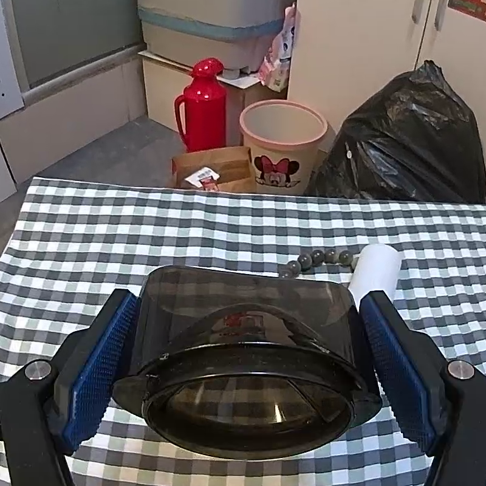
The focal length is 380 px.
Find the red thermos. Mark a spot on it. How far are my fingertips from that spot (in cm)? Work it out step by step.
Where the fingertips would meet: at (247, 297), depth ~ 13.1 cm
Red thermos: at (202, 104), depth ~ 96.8 cm
Ahead = object depth - fingertip depth = 96.8 - 13.1 = 83.7 cm
Right of the fingertips ~ -12.0 cm
Down from the fingertips ~ -28.5 cm
Distance = sqrt(ahead**2 + right**2 + down**2) = sqrt(83.7**2 + (-12.0)**2 + (-28.5)**2) = 89.2 cm
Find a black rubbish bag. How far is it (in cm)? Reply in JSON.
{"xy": [409, 141], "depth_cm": 75.4}
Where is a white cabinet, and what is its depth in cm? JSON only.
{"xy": [433, 37], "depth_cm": 71.6}
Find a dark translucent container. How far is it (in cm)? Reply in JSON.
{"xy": [245, 366], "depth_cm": 7.9}
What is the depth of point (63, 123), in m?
1.15
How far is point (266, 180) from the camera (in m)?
1.01
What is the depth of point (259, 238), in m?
0.31
